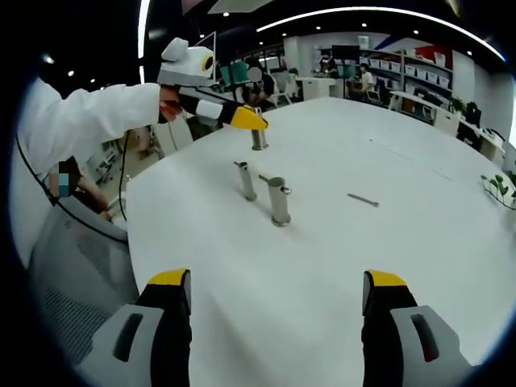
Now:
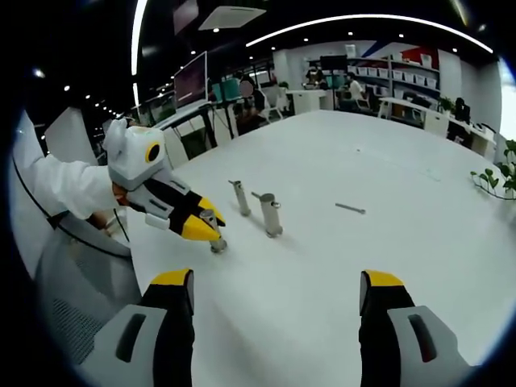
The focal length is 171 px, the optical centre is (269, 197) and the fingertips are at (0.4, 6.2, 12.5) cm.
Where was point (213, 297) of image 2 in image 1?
[211, 288]
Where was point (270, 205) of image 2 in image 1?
[279, 190]
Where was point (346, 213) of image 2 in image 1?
[357, 204]
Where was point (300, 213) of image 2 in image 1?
[309, 200]
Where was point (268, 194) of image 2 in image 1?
[278, 178]
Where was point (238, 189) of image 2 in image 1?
[243, 171]
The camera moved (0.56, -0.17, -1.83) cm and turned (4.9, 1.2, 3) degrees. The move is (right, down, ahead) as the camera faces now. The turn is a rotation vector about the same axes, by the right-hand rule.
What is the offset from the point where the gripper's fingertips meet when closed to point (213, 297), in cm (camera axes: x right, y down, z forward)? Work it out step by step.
In image 1: (211, 288)
Lens distortion: too large to triangulate
Depth by eye ≈ 17.6 cm
Right of the camera ≈ -6.8 cm
Down from the camera ≈ 12.3 cm
From the fingertips = (right, down, depth) − fingertips = (-6.8, 12.3, 17.6) − (0.4, 6.2, 12.5) = (-7.2, 6.1, 5.1) cm
Between the fingers? no
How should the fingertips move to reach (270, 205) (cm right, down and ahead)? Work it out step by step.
In image 1: (279, 190)
Lens distortion: small
With the camera's turn undone = (279, 190) rotated by (-4.9, -1.2, -3) degrees = (275, 204)
Shift in x = 275 − 270 = 5 px, too small to triangulate
Depth by eye ≈ 20.8 cm
Right of the camera = (x − centre x) × depth / focal length = (270 − 269) × 20.8 / 171 = 0.1 cm
Down from the camera = (y − centre y) × depth / focal length = (205 − 197) × 20.8 / 171 = 1.0 cm
From the fingertips = (right, down, depth) − fingertips = (0.1, 1.0, 20.8) − (0.4, 6.2, 12.5) = (-0.3, -5.2, 8.3) cm
Between the fingers? no
